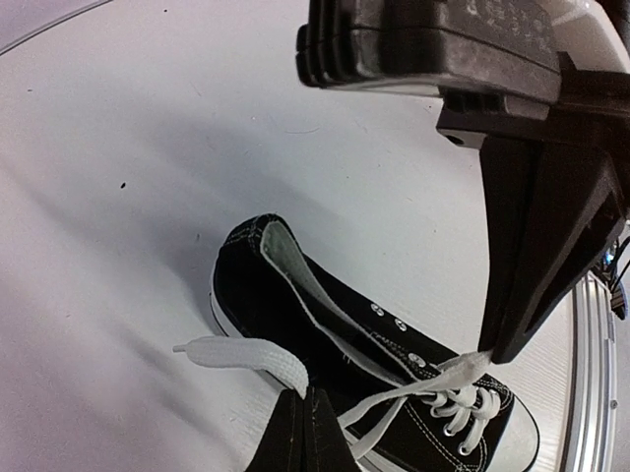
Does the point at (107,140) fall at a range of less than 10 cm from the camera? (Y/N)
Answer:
N
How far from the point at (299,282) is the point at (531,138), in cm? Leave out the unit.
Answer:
11.4
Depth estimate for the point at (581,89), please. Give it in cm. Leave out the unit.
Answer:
7.1
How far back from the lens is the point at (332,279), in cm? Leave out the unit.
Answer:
18.4
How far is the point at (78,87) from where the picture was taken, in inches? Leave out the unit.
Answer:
9.4
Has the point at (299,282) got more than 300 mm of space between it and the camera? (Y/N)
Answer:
N
